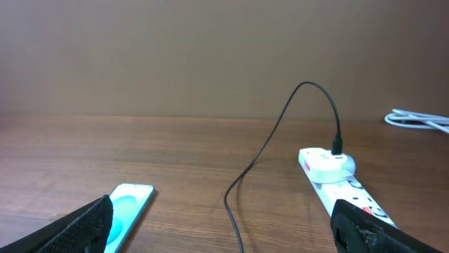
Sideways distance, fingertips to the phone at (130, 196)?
148 millimetres left

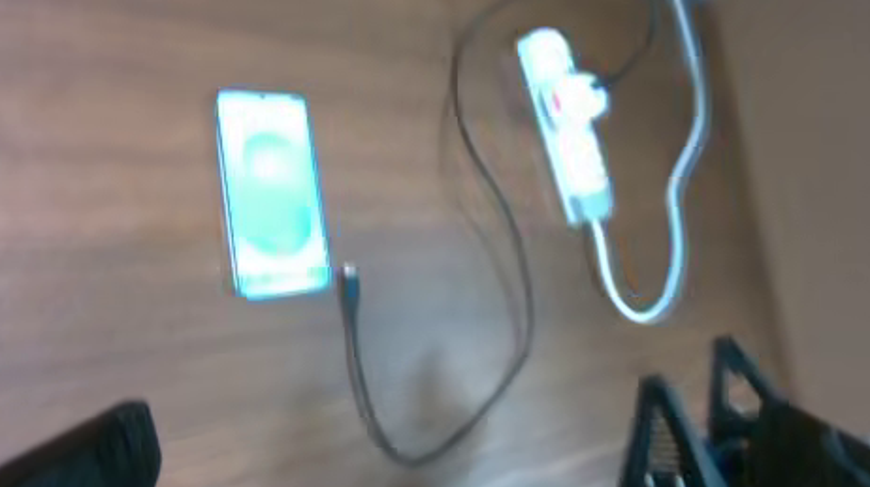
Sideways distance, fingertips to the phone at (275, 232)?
131 millimetres left

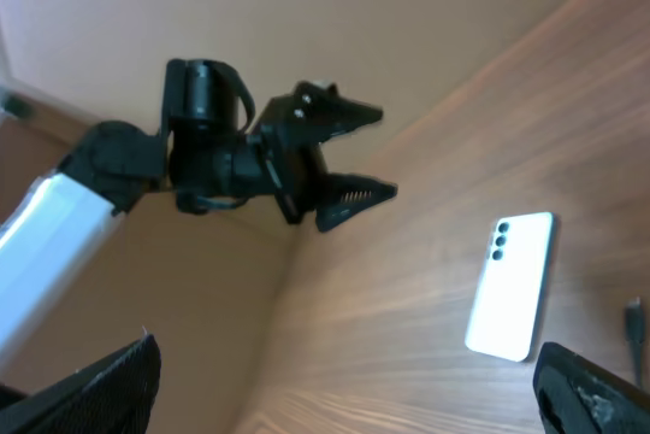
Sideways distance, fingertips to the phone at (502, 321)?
152 millimetres right

